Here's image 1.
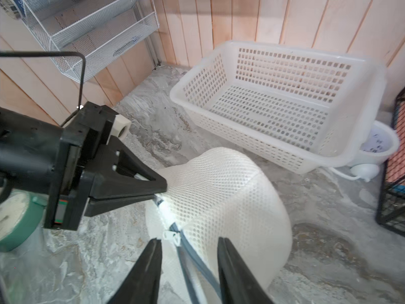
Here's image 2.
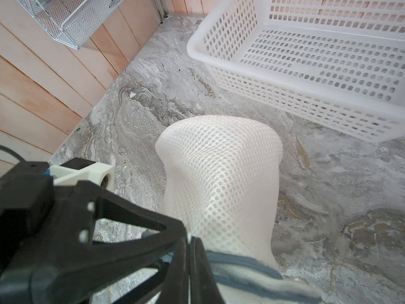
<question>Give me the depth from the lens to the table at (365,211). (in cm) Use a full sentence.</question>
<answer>The table at (365,211) lies at roughly 23.5 cm from the camera.</answer>
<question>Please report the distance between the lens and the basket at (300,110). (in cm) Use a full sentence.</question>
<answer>From where the picture was taken, the basket at (300,110) is about 27.8 cm away.</answer>
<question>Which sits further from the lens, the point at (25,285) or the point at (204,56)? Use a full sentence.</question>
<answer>Comparing the point at (25,285) and the point at (204,56), the more distant object is the point at (204,56).</answer>
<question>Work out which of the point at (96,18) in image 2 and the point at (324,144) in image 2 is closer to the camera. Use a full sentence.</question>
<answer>Checking the point at (96,18) in image 2 against the point at (324,144) in image 2, the one with less depth is the point at (324,144) in image 2.</answer>
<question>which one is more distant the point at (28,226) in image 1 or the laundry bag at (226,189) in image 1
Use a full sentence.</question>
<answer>Of the point at (28,226) in image 1 and the laundry bag at (226,189) in image 1, the more remote from the camera is the point at (28,226) in image 1.</answer>
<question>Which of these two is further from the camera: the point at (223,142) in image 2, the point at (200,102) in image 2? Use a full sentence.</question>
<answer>Given the point at (223,142) in image 2 and the point at (200,102) in image 2, the farther one from the lens is the point at (200,102) in image 2.</answer>
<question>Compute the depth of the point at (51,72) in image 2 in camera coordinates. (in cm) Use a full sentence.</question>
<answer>From the lens, the point at (51,72) in image 2 is about 42.6 cm away.</answer>
